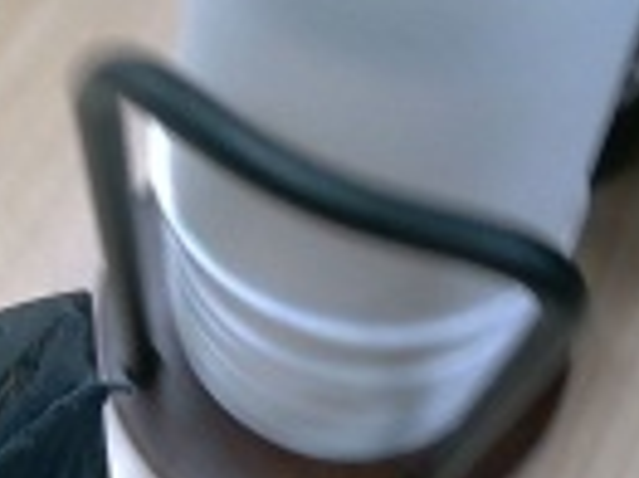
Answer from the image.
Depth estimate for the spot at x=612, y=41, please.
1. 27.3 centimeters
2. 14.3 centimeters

2

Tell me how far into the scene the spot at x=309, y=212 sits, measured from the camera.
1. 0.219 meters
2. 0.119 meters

2

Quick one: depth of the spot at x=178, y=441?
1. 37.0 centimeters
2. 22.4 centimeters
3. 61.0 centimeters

2

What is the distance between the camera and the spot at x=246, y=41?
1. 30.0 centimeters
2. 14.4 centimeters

2

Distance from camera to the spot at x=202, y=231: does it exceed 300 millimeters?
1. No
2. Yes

1

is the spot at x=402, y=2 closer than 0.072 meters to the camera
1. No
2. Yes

1

